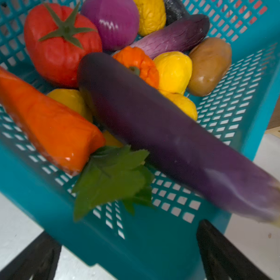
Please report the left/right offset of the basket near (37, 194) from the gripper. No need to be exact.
left by 0.05 m

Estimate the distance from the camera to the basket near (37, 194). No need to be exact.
0.08 m

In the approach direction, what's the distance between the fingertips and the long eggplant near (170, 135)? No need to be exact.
0.03 m

